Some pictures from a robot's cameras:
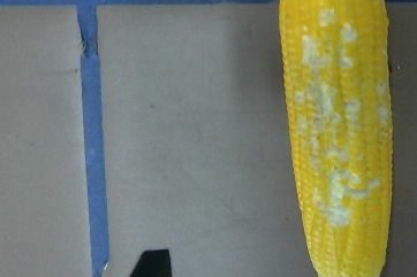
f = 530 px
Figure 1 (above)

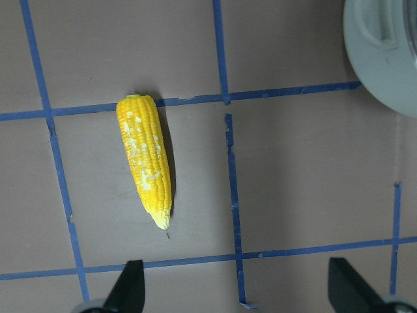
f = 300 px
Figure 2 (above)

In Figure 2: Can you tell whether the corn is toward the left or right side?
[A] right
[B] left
B
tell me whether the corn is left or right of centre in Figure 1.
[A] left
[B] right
B
